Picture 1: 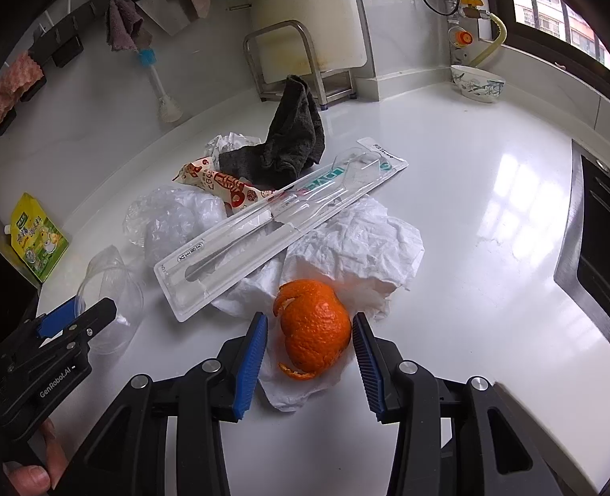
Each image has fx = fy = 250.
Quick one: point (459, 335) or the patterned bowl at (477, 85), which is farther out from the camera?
patterned bowl at (477, 85)
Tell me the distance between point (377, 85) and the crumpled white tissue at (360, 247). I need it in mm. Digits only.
344
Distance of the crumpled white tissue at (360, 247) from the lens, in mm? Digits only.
133
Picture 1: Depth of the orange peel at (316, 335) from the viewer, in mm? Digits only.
97
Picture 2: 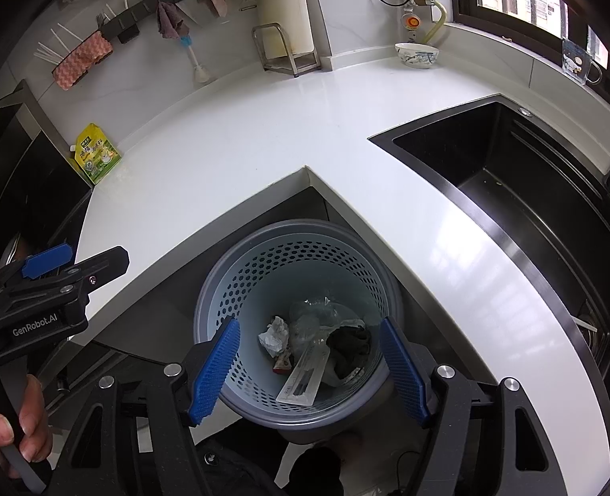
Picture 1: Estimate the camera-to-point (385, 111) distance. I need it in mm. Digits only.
314
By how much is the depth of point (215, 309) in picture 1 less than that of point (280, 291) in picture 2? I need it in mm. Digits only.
290
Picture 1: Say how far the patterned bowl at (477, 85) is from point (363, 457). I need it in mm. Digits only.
533
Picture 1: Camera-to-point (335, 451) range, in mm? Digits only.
90
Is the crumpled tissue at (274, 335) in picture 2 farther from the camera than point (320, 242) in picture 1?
Yep
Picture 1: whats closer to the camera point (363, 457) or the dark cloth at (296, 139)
point (363, 457)
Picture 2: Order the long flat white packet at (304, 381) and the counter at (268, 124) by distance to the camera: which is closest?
long flat white packet
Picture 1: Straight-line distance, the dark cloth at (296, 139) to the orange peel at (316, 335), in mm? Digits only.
172
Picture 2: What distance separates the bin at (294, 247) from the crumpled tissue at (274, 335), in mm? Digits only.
168
